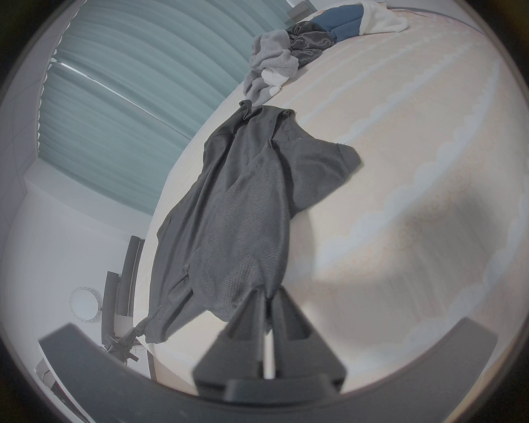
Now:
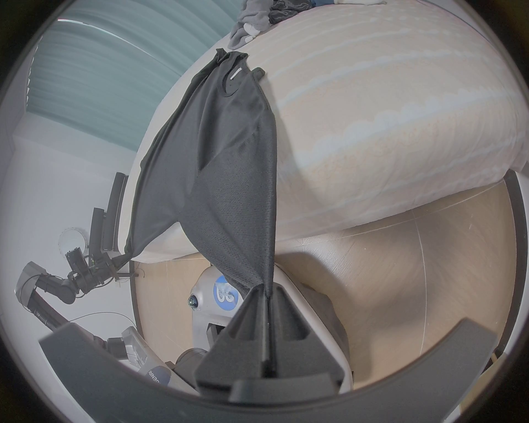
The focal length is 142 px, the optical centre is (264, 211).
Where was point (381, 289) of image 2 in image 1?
out of view
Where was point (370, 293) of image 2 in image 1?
out of view
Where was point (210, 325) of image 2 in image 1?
out of view
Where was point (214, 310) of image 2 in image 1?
out of view
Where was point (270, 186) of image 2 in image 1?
moved
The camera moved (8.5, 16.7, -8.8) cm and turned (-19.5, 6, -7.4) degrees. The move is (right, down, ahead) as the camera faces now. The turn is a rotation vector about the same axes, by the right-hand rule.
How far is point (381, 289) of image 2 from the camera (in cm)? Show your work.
In image 1: out of view, so can't triangulate
Estimated depth ≈ 32.8 cm
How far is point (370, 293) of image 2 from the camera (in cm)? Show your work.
In image 1: out of view, so can't triangulate
Estimated depth ≈ 34.1 cm
